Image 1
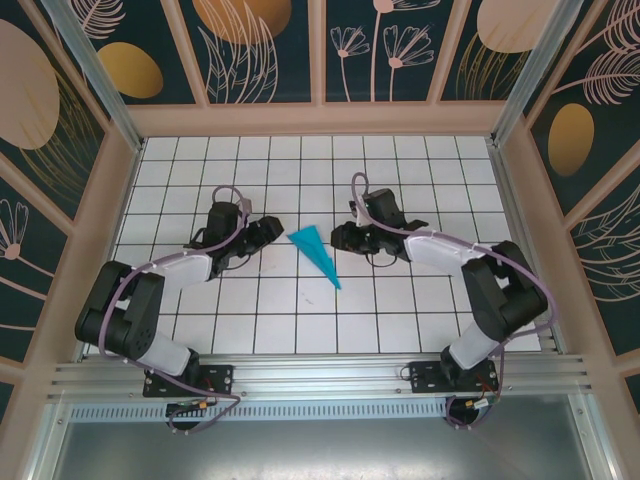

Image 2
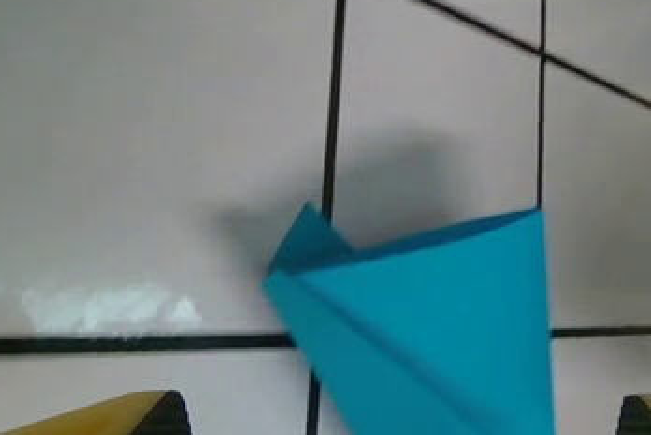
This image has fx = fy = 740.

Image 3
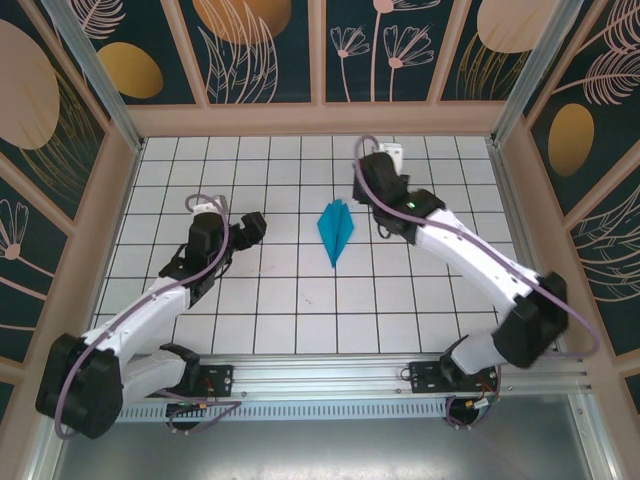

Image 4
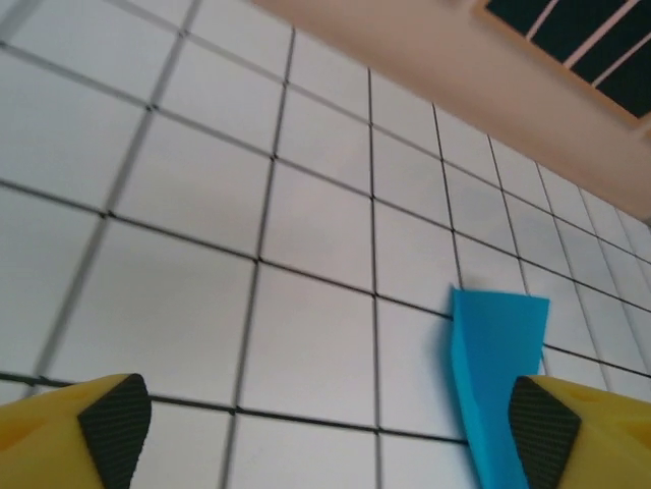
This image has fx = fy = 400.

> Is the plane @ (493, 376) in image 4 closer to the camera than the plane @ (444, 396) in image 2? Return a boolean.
False
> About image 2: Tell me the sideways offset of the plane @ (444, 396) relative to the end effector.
1.1 cm to the right
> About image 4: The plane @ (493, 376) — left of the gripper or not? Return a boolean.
False
